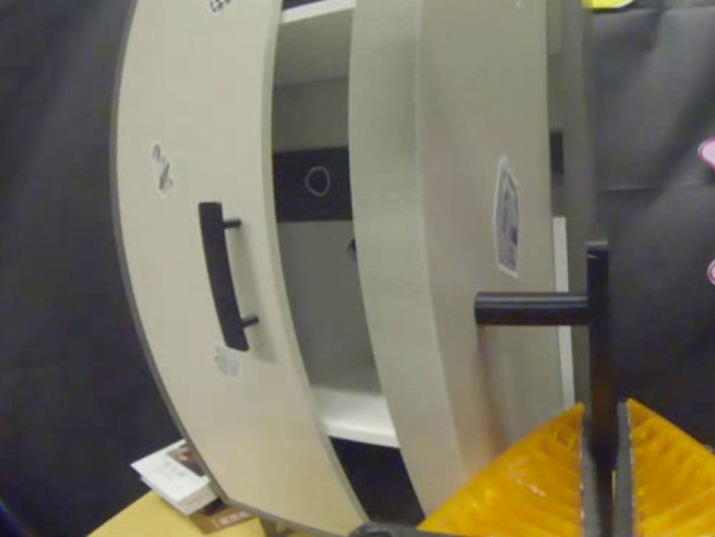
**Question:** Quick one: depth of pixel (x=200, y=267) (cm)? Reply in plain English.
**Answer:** The range from the camera to pixel (x=200, y=267) is 49 centimeters.

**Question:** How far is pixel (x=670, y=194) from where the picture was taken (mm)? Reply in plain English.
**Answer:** From the viewpoint of this photo, pixel (x=670, y=194) is 701 millimeters away.

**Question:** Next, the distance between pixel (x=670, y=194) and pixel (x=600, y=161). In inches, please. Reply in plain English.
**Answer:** The distance from pixel (x=670, y=194) to pixel (x=600, y=161) is 6 inches.

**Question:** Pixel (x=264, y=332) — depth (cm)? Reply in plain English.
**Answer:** Pixel (x=264, y=332) appears at a camera distance of 47 centimeters.

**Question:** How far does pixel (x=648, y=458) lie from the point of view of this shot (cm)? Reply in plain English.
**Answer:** The distance from the camera to pixel (x=648, y=458) is 9 centimeters.

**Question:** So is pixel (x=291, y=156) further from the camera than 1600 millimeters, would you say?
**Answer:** nope

